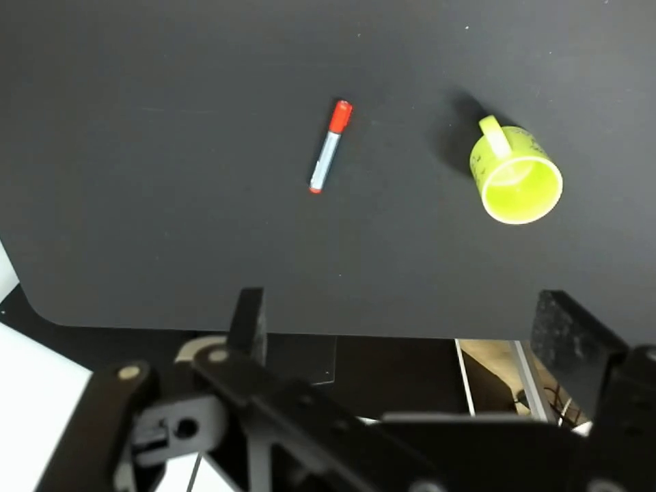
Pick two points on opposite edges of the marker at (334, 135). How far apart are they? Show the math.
Real size ≈ 13.3 cm
Endpoints: (315, 193), (346, 101)
Size in pixels = √((346 − 315)² + (193 − 101)²) = 97 px
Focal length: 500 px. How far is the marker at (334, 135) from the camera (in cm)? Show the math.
Depth = focal length × real size / size in pixels = 500 × 13.3 / 97 = 68.6 cm
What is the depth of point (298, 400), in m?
0.092
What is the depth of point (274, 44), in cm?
59.8
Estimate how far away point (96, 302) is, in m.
0.880
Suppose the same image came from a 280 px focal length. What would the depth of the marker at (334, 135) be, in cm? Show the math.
Depth = focal length × real size / size in pixels = 280 × 13.3 / 97 = 38.4 cm
